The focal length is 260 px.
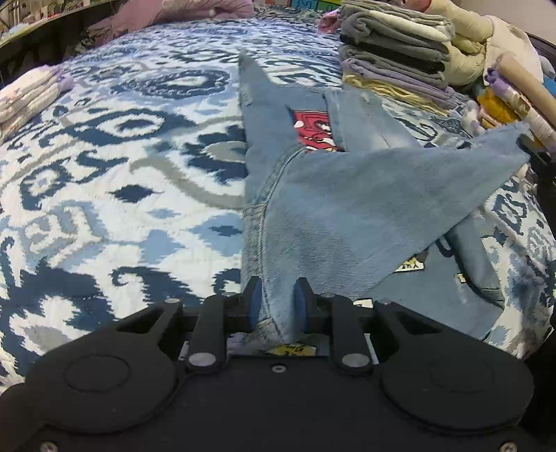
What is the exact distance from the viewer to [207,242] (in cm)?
17.9

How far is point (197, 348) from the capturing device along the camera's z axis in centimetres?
6.3

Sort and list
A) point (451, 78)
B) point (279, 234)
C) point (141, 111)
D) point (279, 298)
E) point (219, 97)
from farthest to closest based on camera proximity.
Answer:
point (451, 78), point (219, 97), point (141, 111), point (279, 234), point (279, 298)

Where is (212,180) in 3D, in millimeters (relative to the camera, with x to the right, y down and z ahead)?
(-57, -37, 216)

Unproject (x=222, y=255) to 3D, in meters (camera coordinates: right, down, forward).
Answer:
(-0.039, 0.022, 0.175)

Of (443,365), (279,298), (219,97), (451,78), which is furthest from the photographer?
(451,78)

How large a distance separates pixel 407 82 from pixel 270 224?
463 mm

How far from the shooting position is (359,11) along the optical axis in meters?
0.352

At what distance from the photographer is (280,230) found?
0.557 feet

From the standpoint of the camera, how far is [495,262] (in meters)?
0.213

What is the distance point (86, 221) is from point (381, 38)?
556mm

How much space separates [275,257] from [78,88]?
517mm

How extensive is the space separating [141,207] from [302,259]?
133 mm

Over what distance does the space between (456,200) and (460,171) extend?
29 millimetres

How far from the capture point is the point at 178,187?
20.6 cm

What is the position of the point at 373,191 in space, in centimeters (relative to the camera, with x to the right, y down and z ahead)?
(7.3, -2.5, 18.9)

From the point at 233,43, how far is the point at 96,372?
751 mm

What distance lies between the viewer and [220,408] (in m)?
0.044

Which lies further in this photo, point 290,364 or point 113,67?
point 113,67

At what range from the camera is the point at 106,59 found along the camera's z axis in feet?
1.505

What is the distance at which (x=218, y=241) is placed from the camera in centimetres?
18.2

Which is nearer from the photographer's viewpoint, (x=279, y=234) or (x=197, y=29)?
(x=279, y=234)
